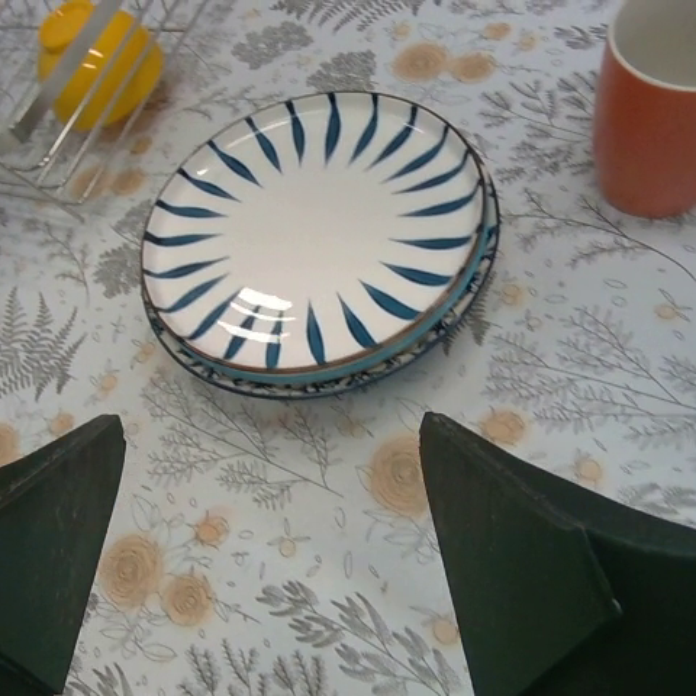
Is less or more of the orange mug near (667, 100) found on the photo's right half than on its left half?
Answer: more
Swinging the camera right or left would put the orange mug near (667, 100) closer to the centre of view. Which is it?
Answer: right
